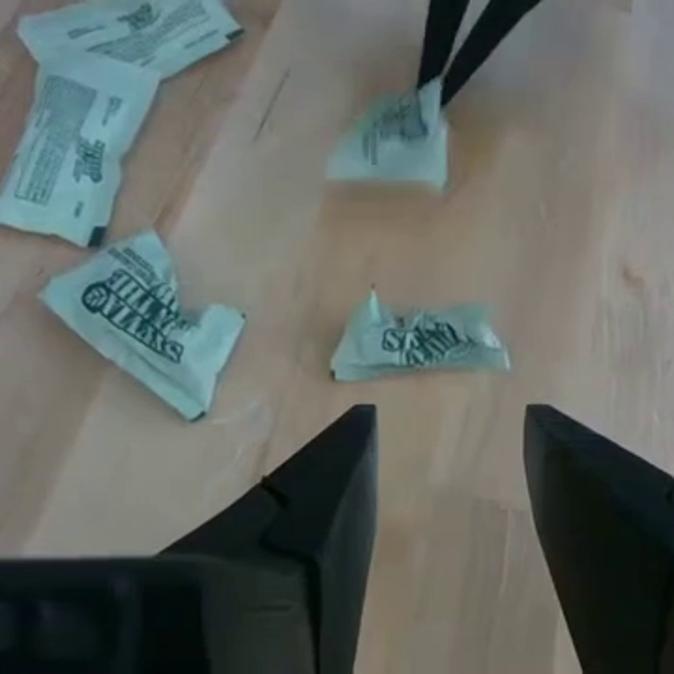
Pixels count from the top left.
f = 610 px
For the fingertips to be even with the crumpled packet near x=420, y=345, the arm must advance 7 centimeters.
